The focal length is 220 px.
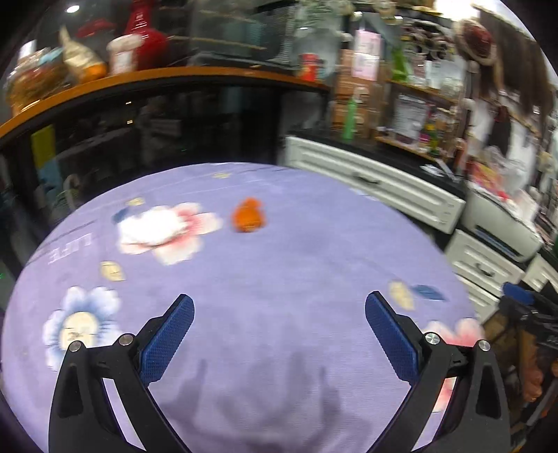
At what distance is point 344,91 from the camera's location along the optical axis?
865 mm

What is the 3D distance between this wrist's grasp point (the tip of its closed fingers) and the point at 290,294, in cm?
10.3

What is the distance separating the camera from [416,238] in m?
0.336

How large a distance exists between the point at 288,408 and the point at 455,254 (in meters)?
0.862

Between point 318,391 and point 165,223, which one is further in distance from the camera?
point 165,223

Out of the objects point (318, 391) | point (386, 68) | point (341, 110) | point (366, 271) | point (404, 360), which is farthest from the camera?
point (341, 110)

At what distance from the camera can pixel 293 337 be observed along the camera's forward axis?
0.611 ft

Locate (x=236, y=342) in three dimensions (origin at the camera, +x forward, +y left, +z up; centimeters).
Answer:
(17.7, 4.0, -10.0)

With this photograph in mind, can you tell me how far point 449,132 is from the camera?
0.667 metres

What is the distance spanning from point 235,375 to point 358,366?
4.37 inches

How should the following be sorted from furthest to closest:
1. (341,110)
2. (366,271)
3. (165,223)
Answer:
1. (341,110)
2. (165,223)
3. (366,271)

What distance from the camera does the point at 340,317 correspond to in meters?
0.206

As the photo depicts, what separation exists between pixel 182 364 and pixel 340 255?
0.234 meters

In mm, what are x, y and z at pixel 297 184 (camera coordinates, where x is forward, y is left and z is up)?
(458, -39, 108)

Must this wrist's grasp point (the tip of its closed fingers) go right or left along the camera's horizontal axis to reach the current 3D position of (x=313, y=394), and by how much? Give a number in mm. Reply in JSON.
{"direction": "right", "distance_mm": 28}

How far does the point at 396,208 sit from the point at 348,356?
72.7 cm

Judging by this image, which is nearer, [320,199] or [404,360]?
[404,360]

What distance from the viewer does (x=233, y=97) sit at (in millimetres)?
1413

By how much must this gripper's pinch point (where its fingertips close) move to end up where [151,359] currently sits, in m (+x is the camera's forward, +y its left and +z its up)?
(-0.070, 0.049, -0.013)

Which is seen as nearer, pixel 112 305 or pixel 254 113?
pixel 112 305

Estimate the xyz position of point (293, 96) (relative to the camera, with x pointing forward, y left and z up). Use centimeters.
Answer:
(121.2, -8.9, 91.6)

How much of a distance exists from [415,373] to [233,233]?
0.282 m

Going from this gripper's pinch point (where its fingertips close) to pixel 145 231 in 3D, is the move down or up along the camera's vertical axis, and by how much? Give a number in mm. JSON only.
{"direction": "up", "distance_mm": 39}

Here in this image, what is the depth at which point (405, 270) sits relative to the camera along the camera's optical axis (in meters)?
0.269

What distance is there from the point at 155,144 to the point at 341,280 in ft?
7.380

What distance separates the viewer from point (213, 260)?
0.260 m

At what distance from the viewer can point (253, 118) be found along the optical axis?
1381 millimetres
